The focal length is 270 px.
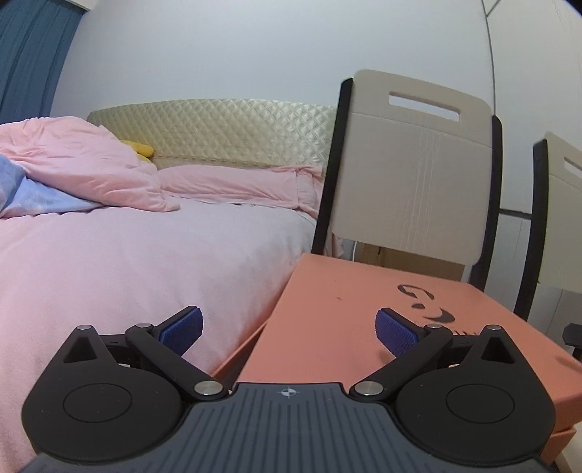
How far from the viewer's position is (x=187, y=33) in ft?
4.089

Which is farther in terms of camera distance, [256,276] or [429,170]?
[429,170]

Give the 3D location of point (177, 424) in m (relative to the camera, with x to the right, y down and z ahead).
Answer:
(-0.024, 0.039, 0.046)

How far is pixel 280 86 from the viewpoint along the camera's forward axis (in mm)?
1208

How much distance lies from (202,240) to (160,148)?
1227 millimetres

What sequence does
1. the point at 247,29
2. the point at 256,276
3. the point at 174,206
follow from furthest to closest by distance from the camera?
1. the point at 247,29
2. the point at 174,206
3. the point at 256,276

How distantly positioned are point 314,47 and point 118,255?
143.0 centimetres

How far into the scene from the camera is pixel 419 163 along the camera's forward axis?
1.350ft

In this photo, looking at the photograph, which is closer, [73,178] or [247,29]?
[73,178]

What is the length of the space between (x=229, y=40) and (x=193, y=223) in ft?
4.595

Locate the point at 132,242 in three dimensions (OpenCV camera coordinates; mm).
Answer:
(-159, -1, 245)

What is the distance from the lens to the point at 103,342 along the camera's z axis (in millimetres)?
72

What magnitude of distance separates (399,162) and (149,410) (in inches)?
18.35

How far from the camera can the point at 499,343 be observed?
2.84 inches

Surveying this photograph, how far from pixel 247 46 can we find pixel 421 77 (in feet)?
3.071

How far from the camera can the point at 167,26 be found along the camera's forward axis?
1.260 m

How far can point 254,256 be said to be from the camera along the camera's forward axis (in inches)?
12.28

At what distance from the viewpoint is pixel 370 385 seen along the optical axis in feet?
0.200

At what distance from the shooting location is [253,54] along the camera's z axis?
1.206 m

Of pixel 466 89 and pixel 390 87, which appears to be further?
pixel 466 89

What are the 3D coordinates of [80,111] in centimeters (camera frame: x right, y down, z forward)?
(-163.1, -103.6, 147.9)

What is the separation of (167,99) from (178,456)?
5.605ft

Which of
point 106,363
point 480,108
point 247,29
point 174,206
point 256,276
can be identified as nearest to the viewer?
point 106,363
